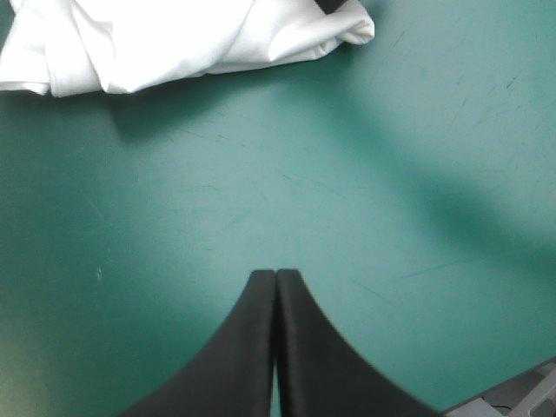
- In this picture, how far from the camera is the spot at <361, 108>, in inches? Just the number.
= 14
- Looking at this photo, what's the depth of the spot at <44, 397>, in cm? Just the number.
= 27
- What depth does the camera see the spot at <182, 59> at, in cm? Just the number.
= 31
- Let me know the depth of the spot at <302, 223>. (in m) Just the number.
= 0.33
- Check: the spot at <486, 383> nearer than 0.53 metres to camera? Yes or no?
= Yes
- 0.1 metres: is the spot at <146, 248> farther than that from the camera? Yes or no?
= Yes
